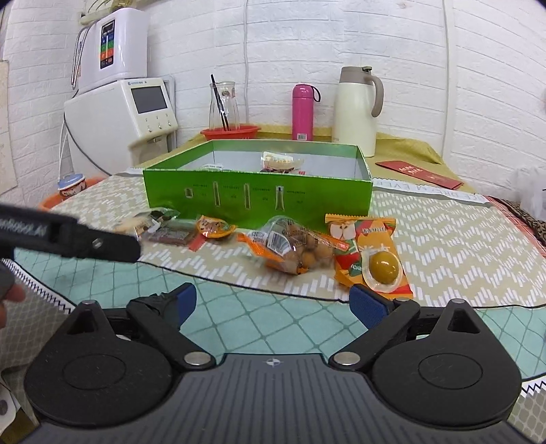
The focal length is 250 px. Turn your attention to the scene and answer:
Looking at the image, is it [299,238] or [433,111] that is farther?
[433,111]

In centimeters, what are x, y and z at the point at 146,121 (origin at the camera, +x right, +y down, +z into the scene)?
(-41.9, -32.8, 71.2)

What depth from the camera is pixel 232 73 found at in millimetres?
764

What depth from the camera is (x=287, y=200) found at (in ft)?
0.881

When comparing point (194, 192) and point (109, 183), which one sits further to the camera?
point (109, 183)

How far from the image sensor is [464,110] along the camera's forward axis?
0.605 metres

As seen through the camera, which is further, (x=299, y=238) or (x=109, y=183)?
(x=109, y=183)

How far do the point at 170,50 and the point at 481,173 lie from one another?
123.8 centimetres

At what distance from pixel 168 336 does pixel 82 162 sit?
1.075 m

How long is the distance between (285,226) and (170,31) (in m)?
0.985

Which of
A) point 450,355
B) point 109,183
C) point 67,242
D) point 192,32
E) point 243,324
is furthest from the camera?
point 192,32

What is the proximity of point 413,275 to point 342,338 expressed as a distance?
106 millimetres

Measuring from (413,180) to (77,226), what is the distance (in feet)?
1.826

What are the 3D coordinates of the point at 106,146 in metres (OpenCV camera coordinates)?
(-0.590, -0.269, 0.728)

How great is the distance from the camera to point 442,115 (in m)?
0.645

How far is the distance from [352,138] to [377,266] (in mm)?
550

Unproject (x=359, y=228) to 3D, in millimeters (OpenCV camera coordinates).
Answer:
(83, 6, 239)

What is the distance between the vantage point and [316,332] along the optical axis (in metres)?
0.166

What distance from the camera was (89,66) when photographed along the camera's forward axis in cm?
62.3

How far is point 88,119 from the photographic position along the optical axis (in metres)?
0.695

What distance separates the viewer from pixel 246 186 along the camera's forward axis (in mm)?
271

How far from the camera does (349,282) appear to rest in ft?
0.655

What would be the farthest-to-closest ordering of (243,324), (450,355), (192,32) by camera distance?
(192,32) > (243,324) > (450,355)
